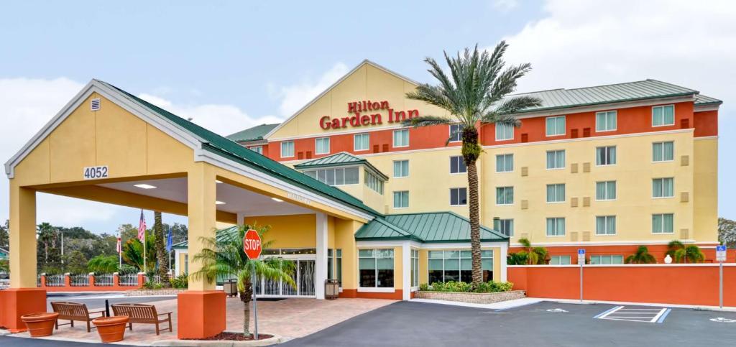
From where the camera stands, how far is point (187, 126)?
16969 millimetres

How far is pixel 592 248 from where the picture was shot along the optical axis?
38969 mm

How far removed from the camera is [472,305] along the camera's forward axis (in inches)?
939

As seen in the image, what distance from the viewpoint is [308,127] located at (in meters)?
46.4

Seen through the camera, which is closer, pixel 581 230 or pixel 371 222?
pixel 371 222

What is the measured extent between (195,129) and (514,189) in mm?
30118

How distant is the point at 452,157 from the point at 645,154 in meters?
14.3

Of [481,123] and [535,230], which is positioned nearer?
[481,123]

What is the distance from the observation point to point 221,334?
46.5 feet

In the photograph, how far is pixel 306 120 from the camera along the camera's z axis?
4662 cm

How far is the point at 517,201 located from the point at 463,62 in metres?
18.5

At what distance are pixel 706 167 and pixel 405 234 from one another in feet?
89.9

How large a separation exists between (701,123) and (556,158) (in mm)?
11142

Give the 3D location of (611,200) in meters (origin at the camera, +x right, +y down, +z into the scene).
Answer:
(18.46, 2.07, 39.00)

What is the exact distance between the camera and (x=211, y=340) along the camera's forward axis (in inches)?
523

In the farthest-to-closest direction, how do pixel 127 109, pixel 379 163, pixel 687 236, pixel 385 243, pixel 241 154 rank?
pixel 379 163, pixel 687 236, pixel 385 243, pixel 241 154, pixel 127 109

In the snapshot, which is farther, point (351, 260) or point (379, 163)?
point (379, 163)

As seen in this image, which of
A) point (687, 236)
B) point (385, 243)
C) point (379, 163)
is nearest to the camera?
point (385, 243)

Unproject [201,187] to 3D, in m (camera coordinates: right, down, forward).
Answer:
(-4.59, 0.38, 14.17)

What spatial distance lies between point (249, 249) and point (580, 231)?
32.9m

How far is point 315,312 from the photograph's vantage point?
20344 mm

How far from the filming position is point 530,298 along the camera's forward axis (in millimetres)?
28094

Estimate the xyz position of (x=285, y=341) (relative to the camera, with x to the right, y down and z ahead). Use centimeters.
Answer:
(-224, 457, 1397)
